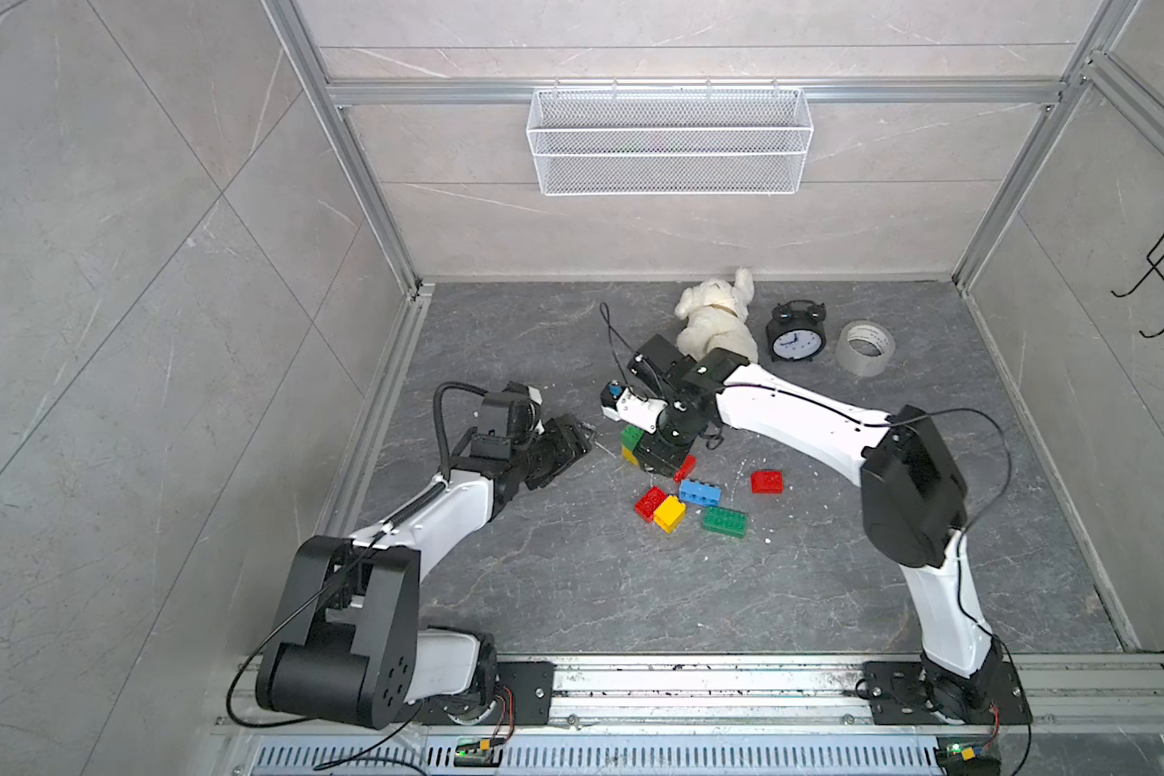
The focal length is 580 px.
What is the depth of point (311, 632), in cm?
43.3
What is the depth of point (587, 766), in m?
0.707
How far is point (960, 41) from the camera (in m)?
0.892
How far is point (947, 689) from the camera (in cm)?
65.1
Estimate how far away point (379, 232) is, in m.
1.127
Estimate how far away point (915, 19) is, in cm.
86.4
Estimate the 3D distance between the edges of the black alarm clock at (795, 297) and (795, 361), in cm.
13.0
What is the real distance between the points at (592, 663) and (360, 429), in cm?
60.3
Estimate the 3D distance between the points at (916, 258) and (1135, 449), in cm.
52.9
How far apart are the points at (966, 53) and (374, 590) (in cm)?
105.0
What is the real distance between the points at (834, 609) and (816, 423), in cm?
40.6
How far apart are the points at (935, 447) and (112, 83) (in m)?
0.902
